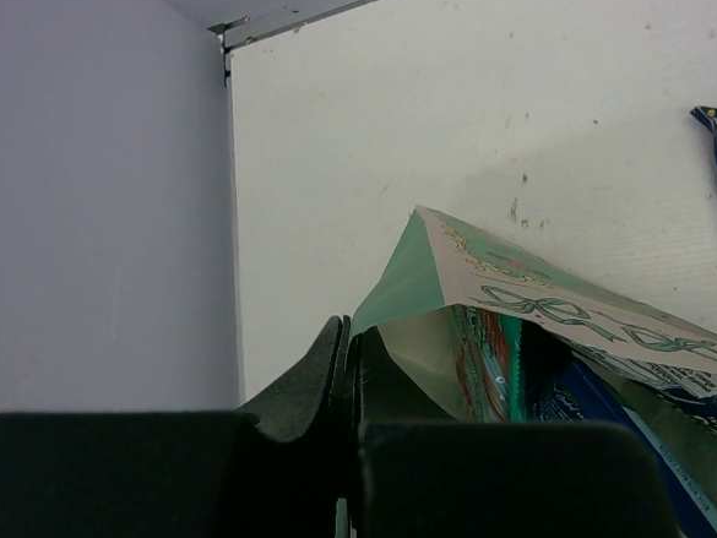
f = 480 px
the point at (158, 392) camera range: 19 inches
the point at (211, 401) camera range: 21 inches
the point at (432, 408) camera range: 3 inches
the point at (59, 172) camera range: 16 inches
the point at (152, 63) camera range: 20 inches
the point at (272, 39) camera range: 21 inches
